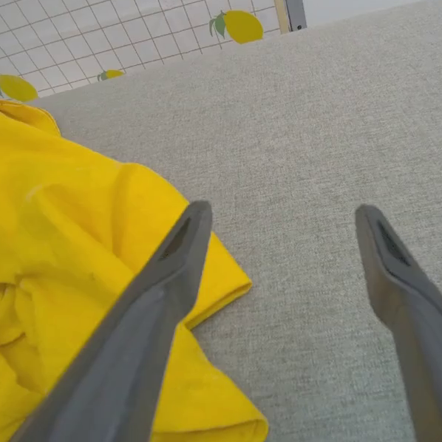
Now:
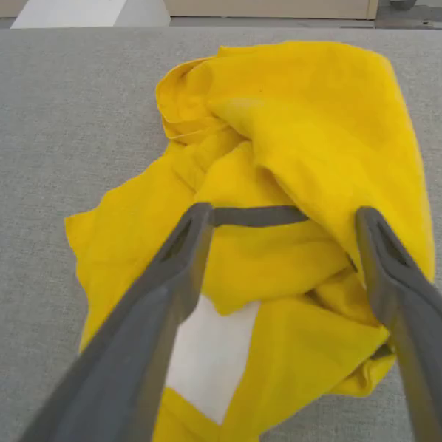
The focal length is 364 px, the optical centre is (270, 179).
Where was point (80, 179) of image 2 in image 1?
hidden
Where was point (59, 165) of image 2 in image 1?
hidden
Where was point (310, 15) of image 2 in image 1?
hidden
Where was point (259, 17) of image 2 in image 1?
hidden
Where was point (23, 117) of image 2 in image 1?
out of view
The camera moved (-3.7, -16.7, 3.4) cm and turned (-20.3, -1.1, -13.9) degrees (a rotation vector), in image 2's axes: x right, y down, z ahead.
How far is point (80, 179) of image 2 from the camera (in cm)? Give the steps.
Match in image 1: hidden, so can't triangulate
Depth by eye ≈ 22.0 cm
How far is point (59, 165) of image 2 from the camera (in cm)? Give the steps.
Match in image 1: hidden, so can't triangulate
Depth by eye ≈ 22.6 cm
